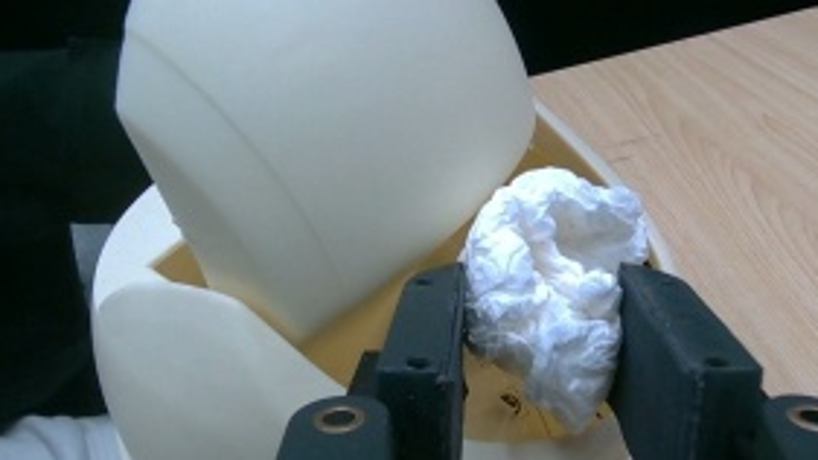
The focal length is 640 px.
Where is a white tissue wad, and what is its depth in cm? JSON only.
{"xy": [560, 228], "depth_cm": 9.6}
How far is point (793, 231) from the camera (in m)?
0.362
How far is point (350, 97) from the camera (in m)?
0.108
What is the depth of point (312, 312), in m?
0.115
